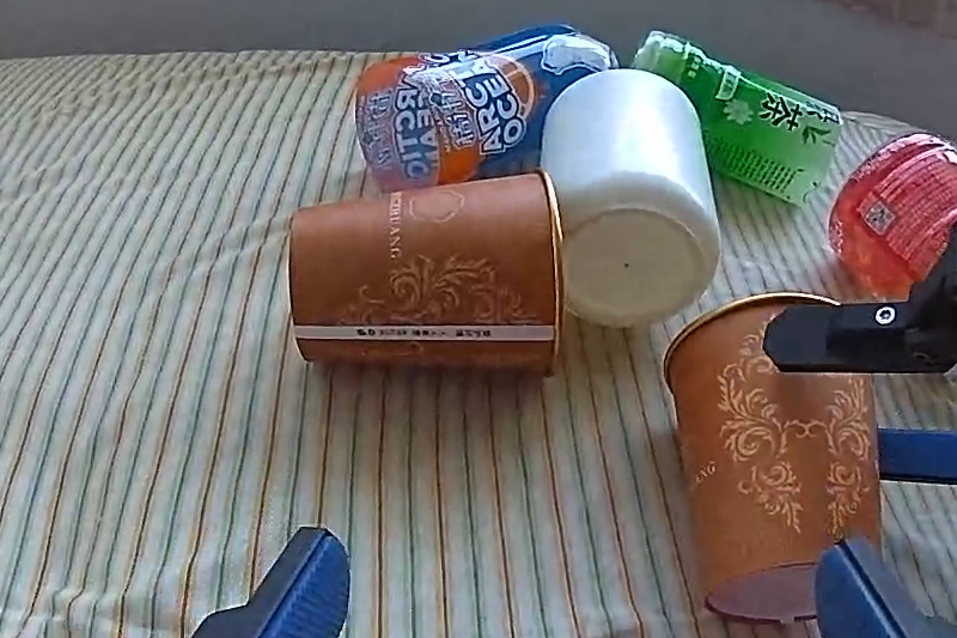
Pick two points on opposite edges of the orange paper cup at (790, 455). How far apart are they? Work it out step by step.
Physical size ≈ 5.6 cm
Opposite edges: (687, 474), (874, 440)
Size in pixels = √((874 − 687)² + (474 − 440)²) = 190 px
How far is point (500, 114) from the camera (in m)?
0.306
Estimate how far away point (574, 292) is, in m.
0.274
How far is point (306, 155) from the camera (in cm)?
33.4
